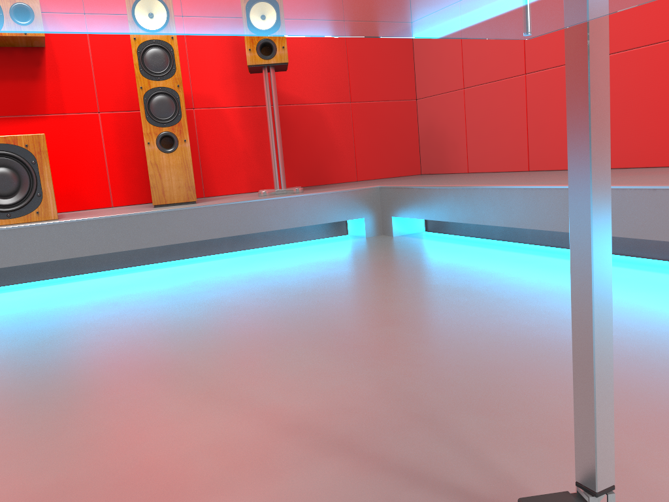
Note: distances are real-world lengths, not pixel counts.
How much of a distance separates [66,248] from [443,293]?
5.08 ft

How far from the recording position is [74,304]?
6.28 ft

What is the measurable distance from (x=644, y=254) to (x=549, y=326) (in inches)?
32.5

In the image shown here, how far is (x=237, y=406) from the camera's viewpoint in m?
0.98

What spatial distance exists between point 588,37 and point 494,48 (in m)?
2.94

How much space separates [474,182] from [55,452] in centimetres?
206

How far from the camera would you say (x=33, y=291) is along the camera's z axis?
223cm

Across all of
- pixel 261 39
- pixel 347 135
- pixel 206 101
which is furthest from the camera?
pixel 347 135

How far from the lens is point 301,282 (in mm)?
1953

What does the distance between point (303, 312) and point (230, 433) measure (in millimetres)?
687

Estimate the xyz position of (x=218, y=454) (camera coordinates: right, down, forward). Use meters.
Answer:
(-0.16, 0.29, 0.82)

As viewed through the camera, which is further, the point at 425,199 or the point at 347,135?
the point at 347,135

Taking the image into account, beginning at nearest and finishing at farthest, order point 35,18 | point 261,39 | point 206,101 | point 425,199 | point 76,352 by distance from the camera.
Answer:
1. point 35,18
2. point 76,352
3. point 425,199
4. point 261,39
5. point 206,101

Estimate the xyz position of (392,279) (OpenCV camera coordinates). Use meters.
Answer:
(0.19, 0.09, 1.88)

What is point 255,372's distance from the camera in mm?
1135

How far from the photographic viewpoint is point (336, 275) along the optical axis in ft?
6.64

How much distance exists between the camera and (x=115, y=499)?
28.6 inches

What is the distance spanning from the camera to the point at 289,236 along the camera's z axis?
116 inches

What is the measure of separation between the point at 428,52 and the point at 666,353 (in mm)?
3025

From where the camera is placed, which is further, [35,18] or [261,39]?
[261,39]

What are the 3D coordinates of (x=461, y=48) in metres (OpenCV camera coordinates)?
(0.75, -1.20, 3.41)

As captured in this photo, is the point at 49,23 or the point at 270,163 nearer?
the point at 49,23

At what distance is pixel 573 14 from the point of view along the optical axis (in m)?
0.38
